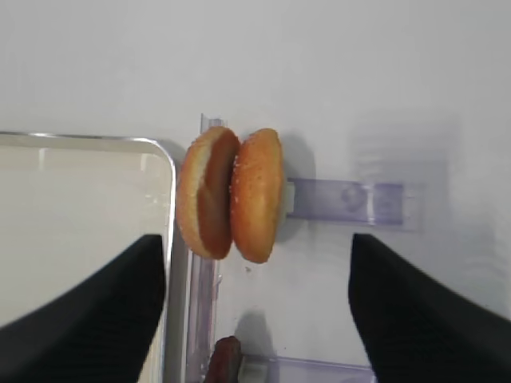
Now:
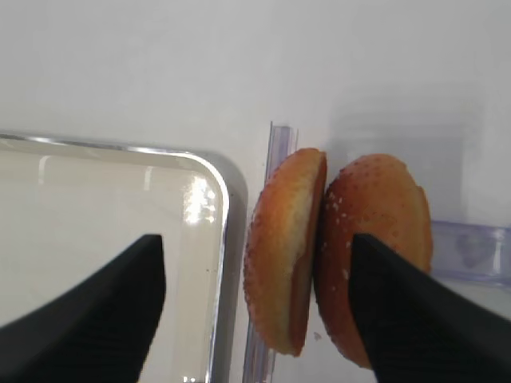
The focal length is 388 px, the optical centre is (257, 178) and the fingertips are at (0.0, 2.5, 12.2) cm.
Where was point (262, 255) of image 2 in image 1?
[181, 187]
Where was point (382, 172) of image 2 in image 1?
[259, 137]
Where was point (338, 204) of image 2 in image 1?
[235, 160]
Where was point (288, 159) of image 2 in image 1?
[203, 132]
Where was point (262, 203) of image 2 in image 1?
[185, 159]
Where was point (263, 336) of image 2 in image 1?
[184, 237]
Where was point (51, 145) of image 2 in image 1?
[46, 138]
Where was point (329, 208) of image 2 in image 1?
[233, 164]
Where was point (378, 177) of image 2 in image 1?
[256, 139]
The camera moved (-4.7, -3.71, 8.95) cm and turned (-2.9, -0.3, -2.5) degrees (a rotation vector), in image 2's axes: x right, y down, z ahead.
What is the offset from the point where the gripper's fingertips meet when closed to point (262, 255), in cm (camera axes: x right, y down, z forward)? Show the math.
In image 1: (181, 187)
Lens distortion: small
Without the rotation = (181, 187) rotated by (2.9, 0.3, 2.5) degrees = (183, 164)
Parallax in y = 164 − 255 = -91 px
Pixels from centre = 164 − 178 = -14 px
Depth = (focal length × move down − pixels from centre × move ahead) ÷ parallax = (388 × (-3.71) − (-14) × 8.95) ÷ (-91) = (-1439.48 − (-125.3)) ÷ (-91) = -1314.18 ÷ (-91) = 14.4 cm
Right of the camera = (x − centre x) × depth ÷ focal length = (262 − 257) × 14.4 ÷ 388 = 0.2 cm
Down from the camera = (y − centre y) × depth ÷ focal length = (255 − 178) × 14.4 ÷ 388 = 2.9 cm
From the fingertips = (right, down, depth) − fingertips = (0.2, 2.9, 14.4) − (0.0, 2.5, 12.2) = (0.2, 0.4, 2.2) cm
Between the fingers? no
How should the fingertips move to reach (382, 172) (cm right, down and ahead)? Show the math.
In image 1: (259, 137)
Lens distortion: small
Without the rotation = (259, 137) rotated by (2.9, 0.3, 2.5) degrees = (263, 117)
Parallax in x = 263 − 382 = -119 px
Pixels from centre = 263 − 257 = 6 px
Depth = (focal length × move right − pixels from centre × move ahead) ÷ parallax = (388 × (-4.7) − 6 × 8.95) ÷ (-119) = (-1823.6 − 53.7) ÷ (-119) = -1877.3 ÷ (-119) = 15.8 cm
Right of the camera = (x − centre x) × depth ÷ focal length = (382 − 257) × 15.8 ÷ 388 = 5.1 cm
Down from the camera = (y − centre y) × depth ÷ focal length = (172 − 178) × 15.8 ÷ 388 = -0.2 cm
From the fingertips = (right, down, depth) − fingertips = (5.1, -0.2, 15.8) − (0.0, 2.5, 12.2) = (5.1, -2.7, 3.6) cm
Between the fingers? no
